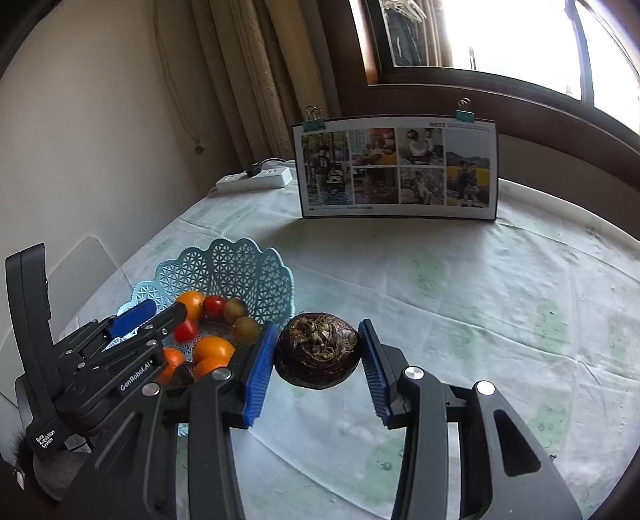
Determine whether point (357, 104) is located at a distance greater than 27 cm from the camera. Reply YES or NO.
YES
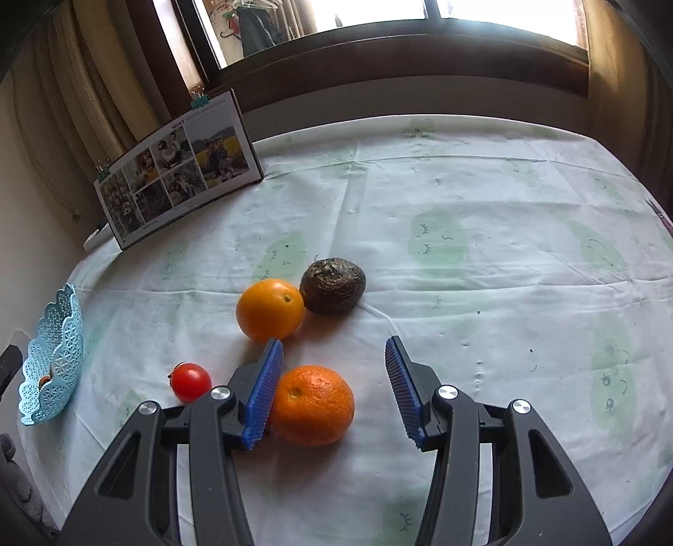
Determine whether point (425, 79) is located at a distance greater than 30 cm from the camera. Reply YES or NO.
YES
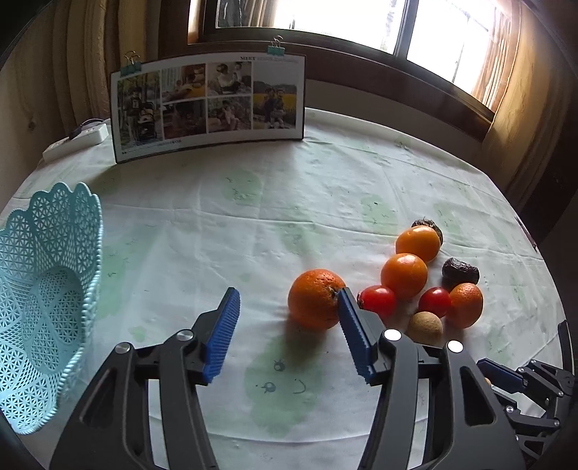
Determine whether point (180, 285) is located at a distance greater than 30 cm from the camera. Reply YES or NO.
NO
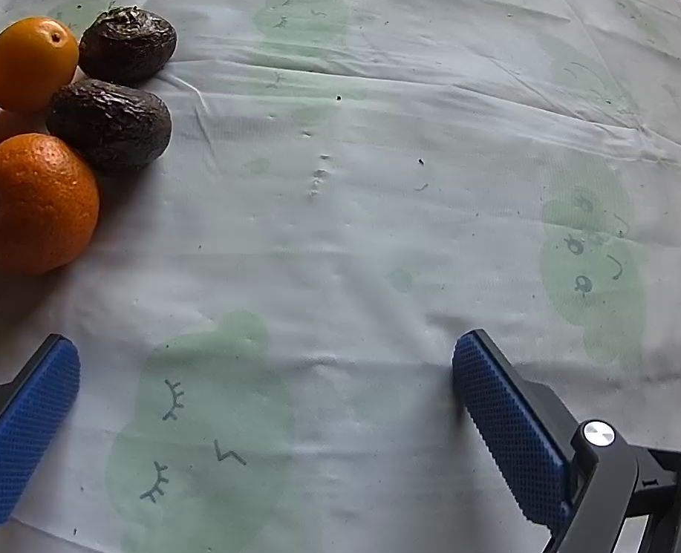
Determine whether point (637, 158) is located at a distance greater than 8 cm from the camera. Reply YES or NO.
YES
